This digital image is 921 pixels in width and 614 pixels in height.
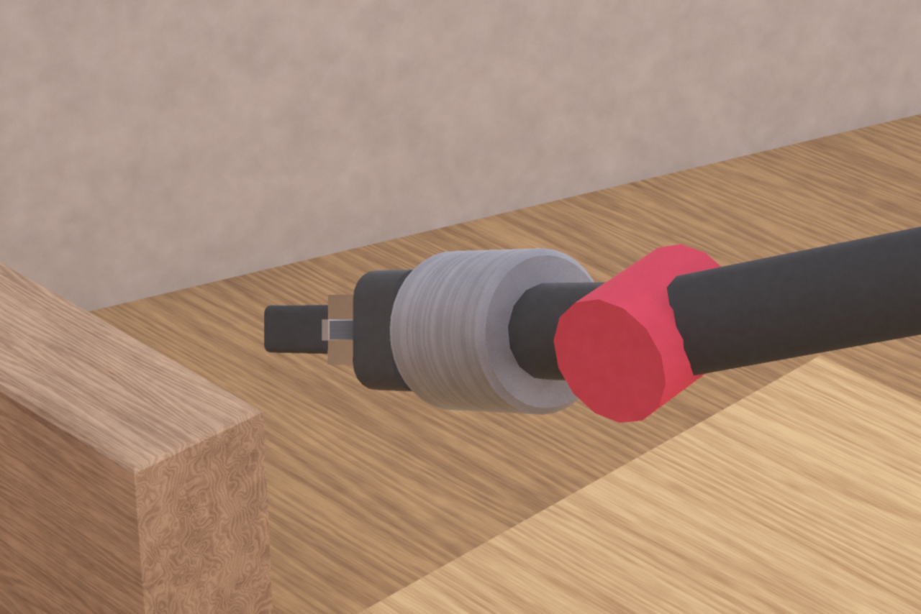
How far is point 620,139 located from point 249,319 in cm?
66.8

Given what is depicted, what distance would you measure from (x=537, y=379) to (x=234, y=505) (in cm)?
133.6

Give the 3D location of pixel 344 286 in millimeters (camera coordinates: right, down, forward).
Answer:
(-162, -29, 3717)

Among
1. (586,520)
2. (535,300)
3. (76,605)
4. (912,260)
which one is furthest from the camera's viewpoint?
(76,605)

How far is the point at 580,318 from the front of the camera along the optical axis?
1.087m

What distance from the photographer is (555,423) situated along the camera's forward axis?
3.397 meters

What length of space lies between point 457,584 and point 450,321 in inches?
22.22

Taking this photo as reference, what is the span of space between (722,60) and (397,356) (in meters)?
2.836

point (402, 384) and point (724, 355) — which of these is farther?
point (402, 384)

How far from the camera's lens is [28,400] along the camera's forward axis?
8.074 feet

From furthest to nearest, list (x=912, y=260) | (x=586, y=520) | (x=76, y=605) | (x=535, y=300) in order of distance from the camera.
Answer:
(x=76, y=605), (x=586, y=520), (x=535, y=300), (x=912, y=260)

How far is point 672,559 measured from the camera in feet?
5.649

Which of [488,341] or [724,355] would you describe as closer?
[724,355]

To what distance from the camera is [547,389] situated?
3.819 feet

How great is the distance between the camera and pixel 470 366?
115.4 centimetres

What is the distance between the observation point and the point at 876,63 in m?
4.114

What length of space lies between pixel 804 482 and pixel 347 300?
2.082ft

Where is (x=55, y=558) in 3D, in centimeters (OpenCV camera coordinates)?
(-38.3, 23.8, 251.9)

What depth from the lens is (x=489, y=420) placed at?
340.3cm

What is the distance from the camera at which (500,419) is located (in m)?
3.406

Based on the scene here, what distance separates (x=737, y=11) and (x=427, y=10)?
52.1cm

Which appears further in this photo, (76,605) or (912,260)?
(76,605)

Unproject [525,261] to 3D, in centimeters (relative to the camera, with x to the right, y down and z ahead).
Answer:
(2.8, -2.0, 115.7)
